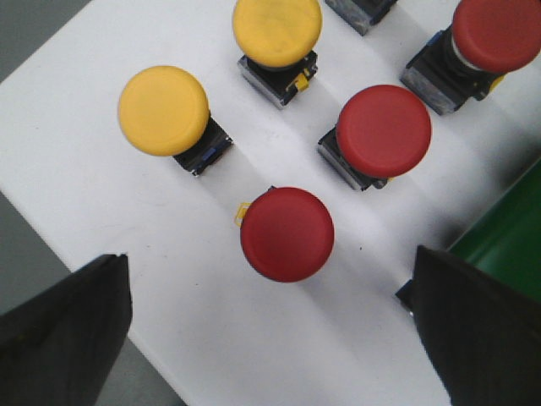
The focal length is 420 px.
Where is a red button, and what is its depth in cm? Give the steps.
Pixel: (286, 230)
Endpoints: (287, 188), (287, 282)
Apparent size = 282 − 188 = 94 px
Real size ≈ 3.8 cm
Distance = focal length × real size / apparent size = 420 × 3.8 / 94 = 17.0 cm
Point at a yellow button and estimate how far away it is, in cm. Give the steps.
Pixel: (164, 113)
Endpoints: (118, 110), (209, 110)
Apparent size = 209 − 118 = 91 px
Real size ≈ 3.7 cm
Distance = focal length × real size / apparent size = 420 × 3.7 / 91 = 17.1 cm
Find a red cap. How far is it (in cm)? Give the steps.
Pixel: (384, 128)
Endpoints: (341, 152), (426, 110)
Apparent size = √((426 − 341)² + (152 − 110)²) = 95 px
Real size ≈ 3.8 cm
Distance = focal length × real size / apparent size = 420 × 3.8 / 95 = 16.8 cm
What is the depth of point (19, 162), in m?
0.25
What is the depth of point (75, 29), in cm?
25.5
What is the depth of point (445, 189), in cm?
24.0
